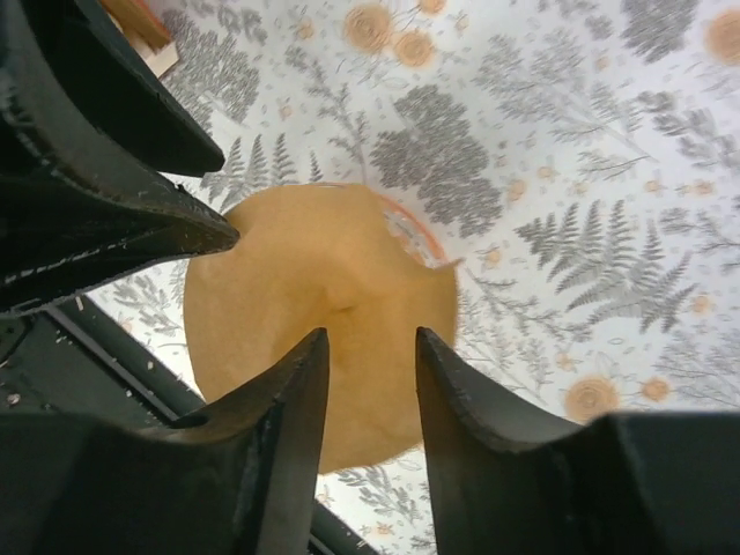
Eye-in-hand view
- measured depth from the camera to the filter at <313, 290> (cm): 22.0
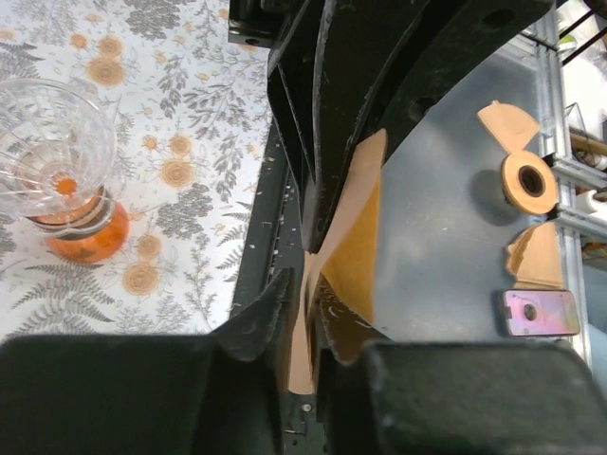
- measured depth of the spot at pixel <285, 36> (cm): 12.3
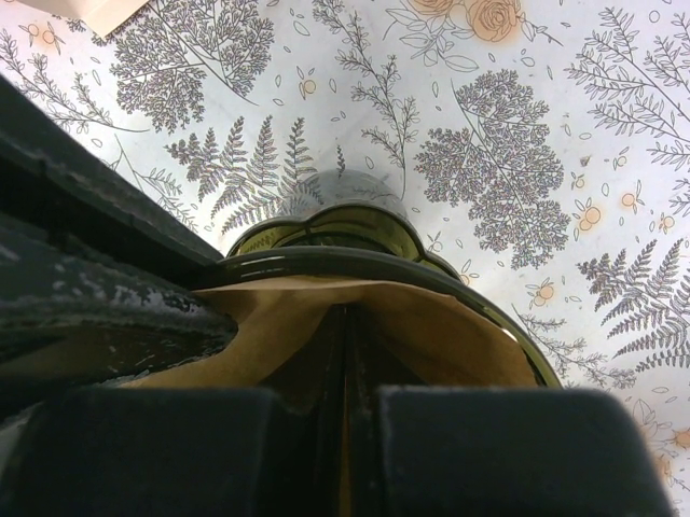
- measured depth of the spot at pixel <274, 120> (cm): 26.3
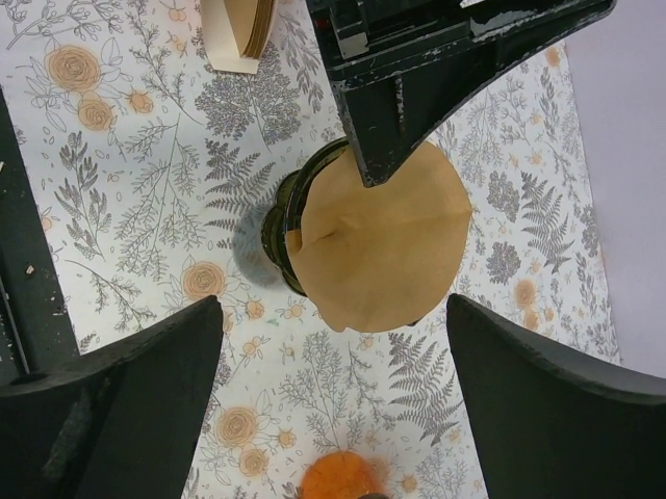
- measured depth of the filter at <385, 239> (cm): 21.9
